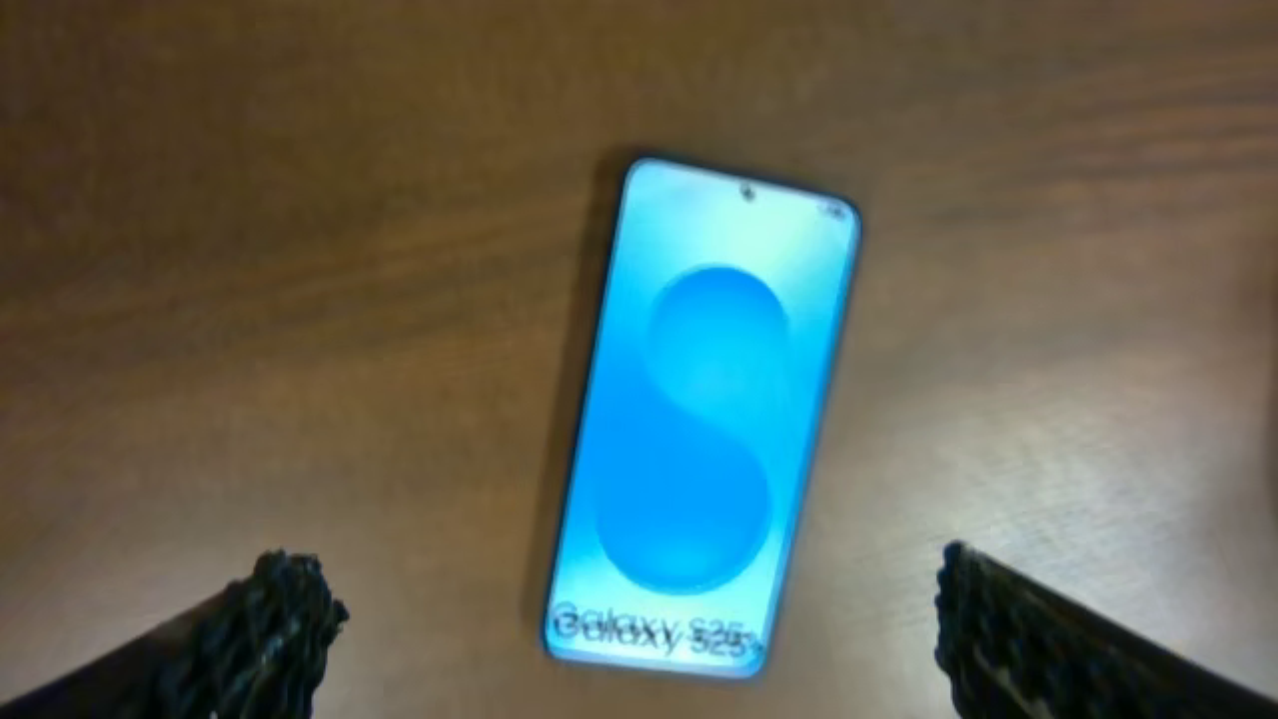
check: width of the phone < 0.031 metres?
no
What length does the phone have? Tell me briefly.
Estimated 0.157 metres.
Compute the depth of the phone in camera coordinates. Tell me briefly.
Estimated at 0.199 metres.
